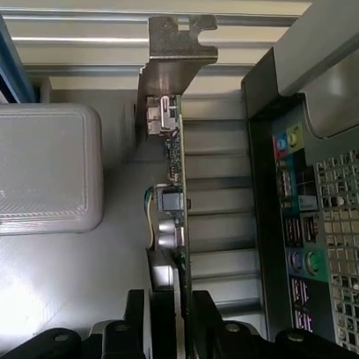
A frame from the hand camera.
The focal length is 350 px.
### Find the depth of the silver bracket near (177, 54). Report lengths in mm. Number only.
93

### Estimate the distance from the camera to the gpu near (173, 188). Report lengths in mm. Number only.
132

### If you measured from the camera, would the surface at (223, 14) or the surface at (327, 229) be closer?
surface at (327, 229)

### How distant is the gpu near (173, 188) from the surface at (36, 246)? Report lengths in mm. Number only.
107

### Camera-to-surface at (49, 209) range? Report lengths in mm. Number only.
68

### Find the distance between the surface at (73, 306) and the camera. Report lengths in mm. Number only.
194

